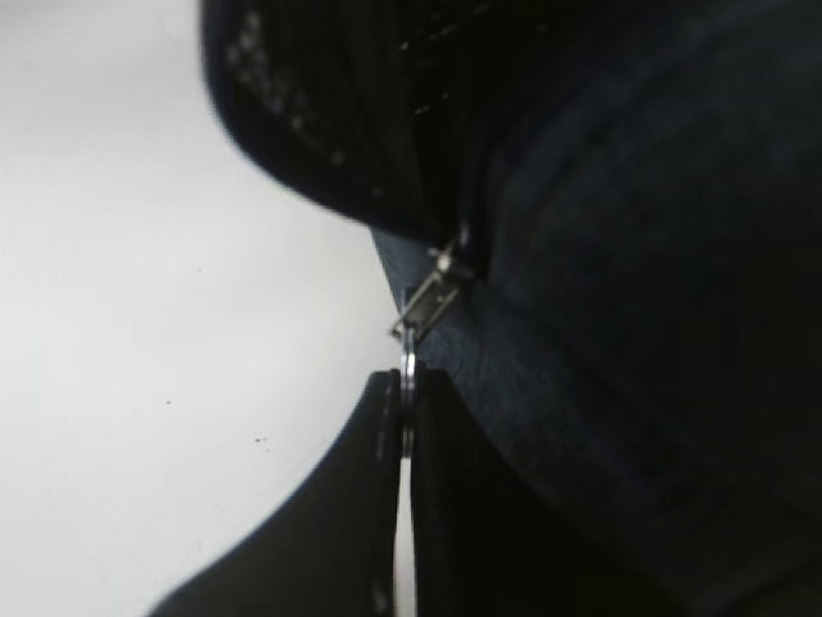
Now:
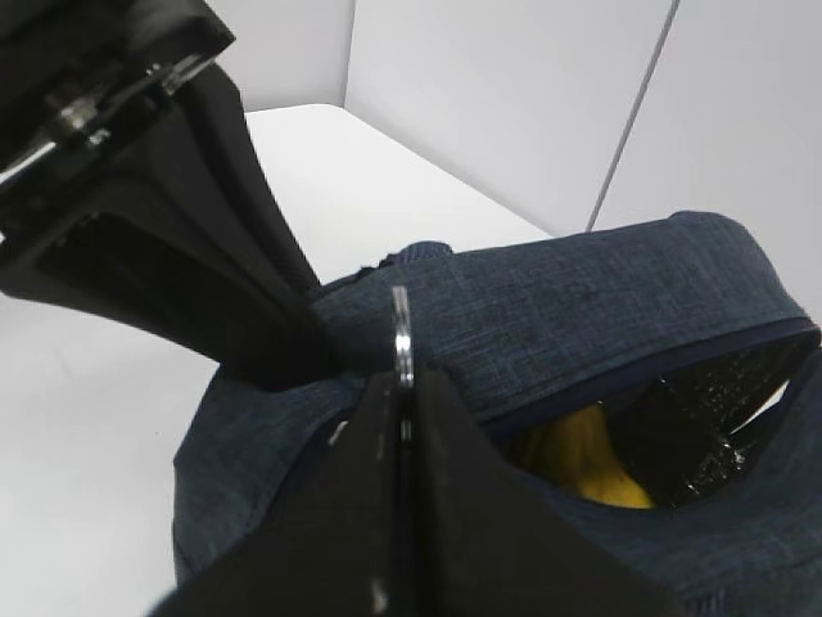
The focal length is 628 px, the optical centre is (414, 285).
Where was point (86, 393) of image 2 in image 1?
[186, 69]
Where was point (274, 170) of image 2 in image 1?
out of view
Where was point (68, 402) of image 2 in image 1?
[164, 80]
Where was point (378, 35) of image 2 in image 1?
out of view
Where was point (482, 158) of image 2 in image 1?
out of view
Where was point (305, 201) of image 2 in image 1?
out of view
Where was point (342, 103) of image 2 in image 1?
out of view
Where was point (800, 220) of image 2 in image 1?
out of view
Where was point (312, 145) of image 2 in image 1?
out of view
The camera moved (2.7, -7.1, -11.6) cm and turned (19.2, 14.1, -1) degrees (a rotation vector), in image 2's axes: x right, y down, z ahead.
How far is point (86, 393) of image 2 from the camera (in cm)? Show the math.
In image 1: (186, 69)
Lens distortion: small
Without the rotation = (186, 69) rotated by (-19.2, -14.1, 1) degrees = (12, 270)
Disparity in y = 270 - 393 = -123 px
Pixels from centre = 270 - 285 = -15 px
Depth = (focal length · move down - pixels from centre · move ahead) / disparity = (628 · (-7.1) - (-15) · (-11.6)) / (-123) = (-4458.8 - 174) / (-123) = -4632.8 / (-123) = 37.7 cm
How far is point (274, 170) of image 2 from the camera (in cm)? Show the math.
In image 1: out of view, so can't triangulate
Depth by eye ≈ 72.3 cm
